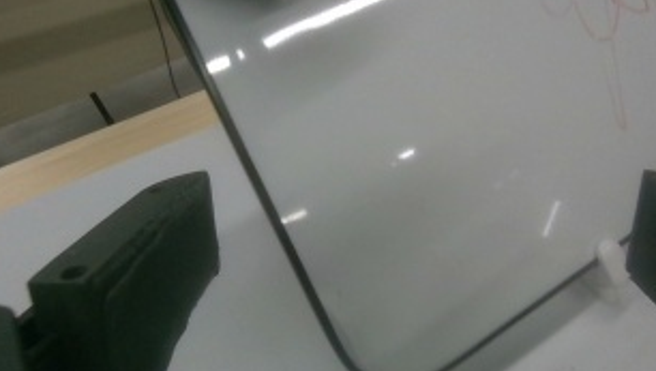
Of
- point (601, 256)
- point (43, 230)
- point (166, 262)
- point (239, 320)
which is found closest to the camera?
point (166, 262)

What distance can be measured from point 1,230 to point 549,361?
35.1 centimetres

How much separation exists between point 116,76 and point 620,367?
146.6cm

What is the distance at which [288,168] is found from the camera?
17.2 centimetres

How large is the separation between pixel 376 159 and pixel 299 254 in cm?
4.6

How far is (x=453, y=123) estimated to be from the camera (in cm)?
18.8

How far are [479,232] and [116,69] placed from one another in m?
1.416

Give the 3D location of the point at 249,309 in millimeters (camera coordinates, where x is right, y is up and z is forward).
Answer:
(-41, -67, 260)

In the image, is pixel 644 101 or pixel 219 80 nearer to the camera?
pixel 219 80

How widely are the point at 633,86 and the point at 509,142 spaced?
0.079 meters

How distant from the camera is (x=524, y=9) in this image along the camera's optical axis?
196mm

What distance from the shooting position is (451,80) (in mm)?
188

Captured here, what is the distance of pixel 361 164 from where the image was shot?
179 millimetres

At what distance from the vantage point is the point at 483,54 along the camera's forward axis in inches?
7.53

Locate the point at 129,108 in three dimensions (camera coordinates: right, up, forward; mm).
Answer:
(-670, 265, 1645)

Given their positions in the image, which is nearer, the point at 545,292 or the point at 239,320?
the point at 545,292

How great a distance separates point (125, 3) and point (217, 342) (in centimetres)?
129.4

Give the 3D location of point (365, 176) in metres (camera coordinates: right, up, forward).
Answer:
(0.015, 0.003, 0.179)

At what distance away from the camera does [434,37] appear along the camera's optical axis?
18.5 centimetres

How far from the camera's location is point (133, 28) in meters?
1.347

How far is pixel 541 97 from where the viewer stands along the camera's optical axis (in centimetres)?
19.9

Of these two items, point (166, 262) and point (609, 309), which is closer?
point (166, 262)

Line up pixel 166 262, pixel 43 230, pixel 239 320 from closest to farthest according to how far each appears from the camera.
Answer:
pixel 166 262, pixel 239 320, pixel 43 230
